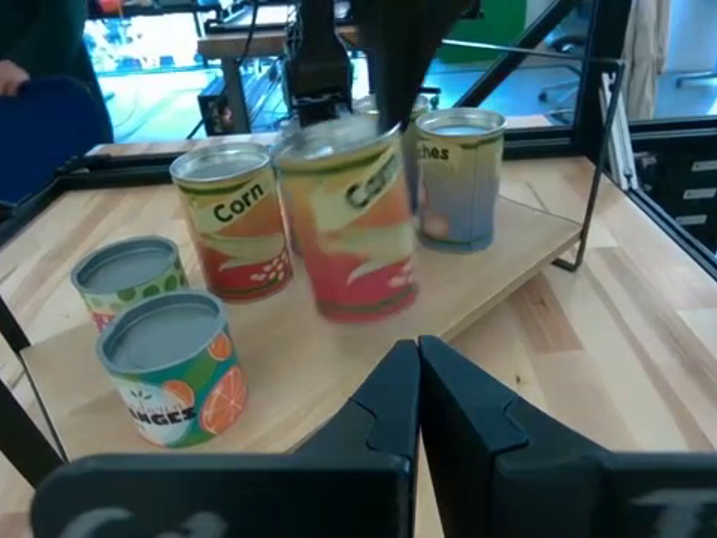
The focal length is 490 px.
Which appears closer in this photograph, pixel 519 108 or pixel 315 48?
pixel 315 48

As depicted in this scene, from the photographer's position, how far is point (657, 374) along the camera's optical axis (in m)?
0.328

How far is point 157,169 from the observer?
2.202ft

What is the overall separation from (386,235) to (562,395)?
172 millimetres

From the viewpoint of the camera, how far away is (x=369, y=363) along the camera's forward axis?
0.977ft

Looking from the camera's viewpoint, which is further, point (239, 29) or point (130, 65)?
point (130, 65)

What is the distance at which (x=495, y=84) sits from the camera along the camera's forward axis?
1.929ft

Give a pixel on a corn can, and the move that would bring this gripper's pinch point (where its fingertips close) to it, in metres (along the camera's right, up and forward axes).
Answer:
[233,224], offset (-0.095, 0.049, 0.213)

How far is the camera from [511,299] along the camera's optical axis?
1.335ft

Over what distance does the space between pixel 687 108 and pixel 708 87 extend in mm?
520

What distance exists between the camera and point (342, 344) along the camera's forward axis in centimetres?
31.3

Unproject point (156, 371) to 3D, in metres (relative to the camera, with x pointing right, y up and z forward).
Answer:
(-0.094, -0.048, 0.227)

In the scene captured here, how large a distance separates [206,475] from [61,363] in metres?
0.339

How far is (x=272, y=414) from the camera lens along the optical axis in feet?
0.886

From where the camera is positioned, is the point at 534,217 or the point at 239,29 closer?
the point at 534,217

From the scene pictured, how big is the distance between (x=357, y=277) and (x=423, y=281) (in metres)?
0.111

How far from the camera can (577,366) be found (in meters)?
0.339

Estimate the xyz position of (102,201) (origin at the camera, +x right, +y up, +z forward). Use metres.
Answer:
(-0.334, 0.089, 0.637)
